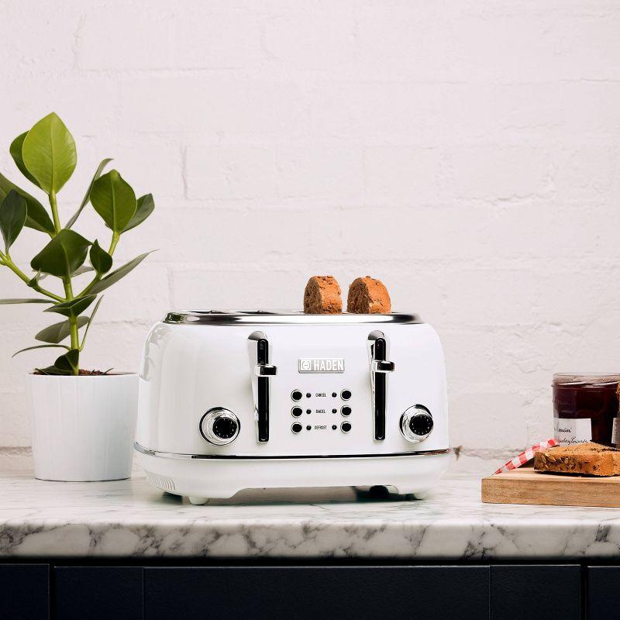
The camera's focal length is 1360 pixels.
Planning a pinch grasp on the white ceramic plant pot: how wide is it, in metres? Answer: About 0.14m.
Can you estimate how long the toaster at 291,403 is, in metres? Answer: About 0.31m.
How big is the chrome toaster lever at 379,380 along its longest side, in metres? Answer: About 0.11m.
Wider than 0.037m? I mean the toaster lever at 260,381. True or false? Answer: False.
Tell me how far into the scene the toaster at 291,403 sits, measured from the camera. Use metres. Answer: About 1.36m.
What's the camera's distance to the toaster lever at 260,381, in metres? Answer: About 1.35m.
